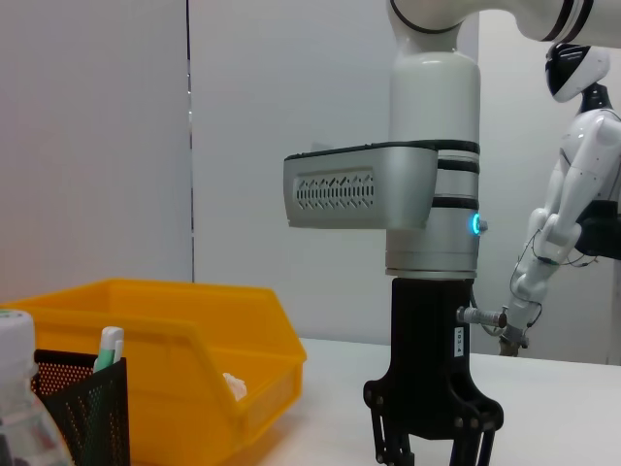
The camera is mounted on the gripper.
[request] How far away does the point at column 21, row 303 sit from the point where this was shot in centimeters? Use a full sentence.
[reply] The distance between the lens and the point at column 21, row 303 is 50 centimetres.
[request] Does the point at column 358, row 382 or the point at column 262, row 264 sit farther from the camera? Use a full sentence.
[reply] Of the point at column 358, row 382 and the point at column 262, row 264, the one farther from the camera is the point at column 262, row 264.
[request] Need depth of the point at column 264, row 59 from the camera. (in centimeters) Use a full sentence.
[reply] In camera coordinates, the point at column 264, row 59 has a depth of 84 centimetres.
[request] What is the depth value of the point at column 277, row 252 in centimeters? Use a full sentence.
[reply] The image puts the point at column 277, row 252 at a depth of 86 centimetres.
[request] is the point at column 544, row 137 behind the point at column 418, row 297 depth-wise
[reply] yep
